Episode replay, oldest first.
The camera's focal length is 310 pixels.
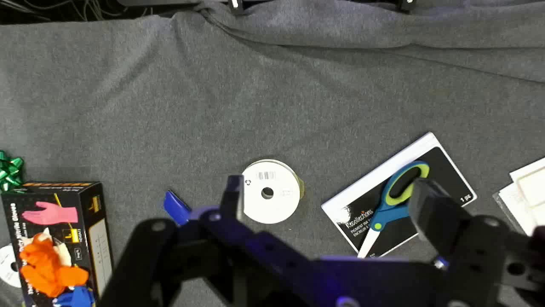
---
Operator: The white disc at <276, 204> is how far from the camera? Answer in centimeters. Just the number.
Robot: 49
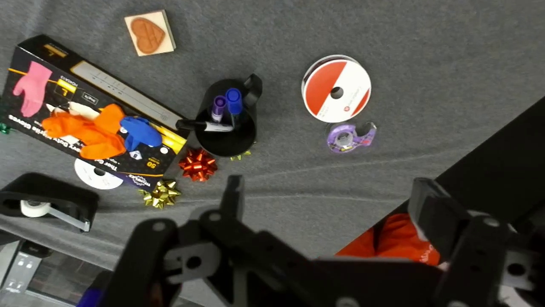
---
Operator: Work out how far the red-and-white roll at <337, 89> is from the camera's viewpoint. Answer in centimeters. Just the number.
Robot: 47
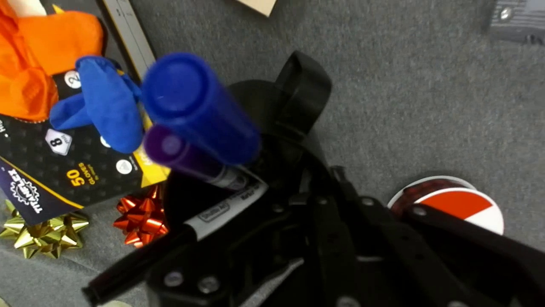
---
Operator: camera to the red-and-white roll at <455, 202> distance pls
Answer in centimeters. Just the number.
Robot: 27
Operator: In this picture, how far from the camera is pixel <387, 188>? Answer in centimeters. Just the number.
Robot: 29
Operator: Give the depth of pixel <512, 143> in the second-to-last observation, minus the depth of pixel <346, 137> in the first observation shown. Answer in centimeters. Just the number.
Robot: 42
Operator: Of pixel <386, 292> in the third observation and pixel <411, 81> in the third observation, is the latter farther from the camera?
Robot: yes
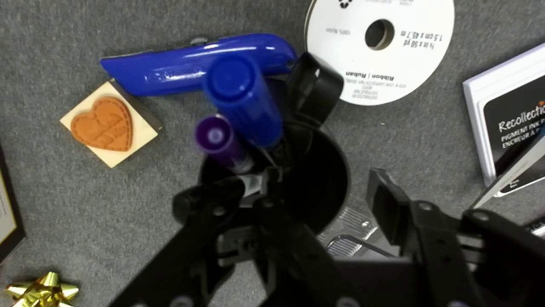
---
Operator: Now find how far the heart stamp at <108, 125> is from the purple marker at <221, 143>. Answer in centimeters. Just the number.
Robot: 15
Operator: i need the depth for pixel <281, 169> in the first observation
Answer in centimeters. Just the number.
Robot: 47
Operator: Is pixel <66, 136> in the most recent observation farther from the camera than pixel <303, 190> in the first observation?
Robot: no
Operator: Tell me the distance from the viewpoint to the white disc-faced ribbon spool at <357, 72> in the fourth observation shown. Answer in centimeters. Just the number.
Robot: 23
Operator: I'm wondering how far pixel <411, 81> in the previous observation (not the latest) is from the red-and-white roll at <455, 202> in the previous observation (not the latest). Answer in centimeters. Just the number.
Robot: 11
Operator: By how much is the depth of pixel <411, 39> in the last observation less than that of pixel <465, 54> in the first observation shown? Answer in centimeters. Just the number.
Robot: 21
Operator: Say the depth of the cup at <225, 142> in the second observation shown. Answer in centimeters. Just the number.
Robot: 45
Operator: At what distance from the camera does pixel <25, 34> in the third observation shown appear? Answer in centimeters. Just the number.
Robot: 18
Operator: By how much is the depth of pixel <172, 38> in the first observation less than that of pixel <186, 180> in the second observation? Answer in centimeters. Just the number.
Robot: 11
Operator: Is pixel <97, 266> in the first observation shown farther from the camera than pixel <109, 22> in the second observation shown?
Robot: yes
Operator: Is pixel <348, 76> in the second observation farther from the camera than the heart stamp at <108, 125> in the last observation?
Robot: yes
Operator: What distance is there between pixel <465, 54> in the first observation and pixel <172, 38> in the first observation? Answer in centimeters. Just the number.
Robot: 42
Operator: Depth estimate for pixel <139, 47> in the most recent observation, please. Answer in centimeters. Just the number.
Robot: 23
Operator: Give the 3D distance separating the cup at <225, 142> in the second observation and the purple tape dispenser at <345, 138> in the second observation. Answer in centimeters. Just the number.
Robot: 20
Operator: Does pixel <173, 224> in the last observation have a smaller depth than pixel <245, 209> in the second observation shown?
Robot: yes
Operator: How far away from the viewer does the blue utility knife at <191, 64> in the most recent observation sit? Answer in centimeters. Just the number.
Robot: 22
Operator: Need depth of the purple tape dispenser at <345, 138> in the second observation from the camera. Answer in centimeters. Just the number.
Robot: 52
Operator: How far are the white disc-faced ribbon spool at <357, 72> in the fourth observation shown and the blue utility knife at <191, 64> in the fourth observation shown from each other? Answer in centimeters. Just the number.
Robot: 12
